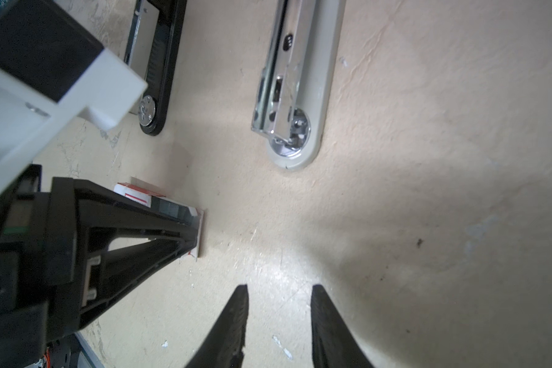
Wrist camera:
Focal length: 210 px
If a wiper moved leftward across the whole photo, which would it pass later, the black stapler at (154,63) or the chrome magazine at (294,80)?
The black stapler.

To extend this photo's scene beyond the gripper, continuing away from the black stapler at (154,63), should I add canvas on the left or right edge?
Right.

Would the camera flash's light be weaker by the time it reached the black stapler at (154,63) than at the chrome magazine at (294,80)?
Yes.

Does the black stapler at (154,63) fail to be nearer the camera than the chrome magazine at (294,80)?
Yes.

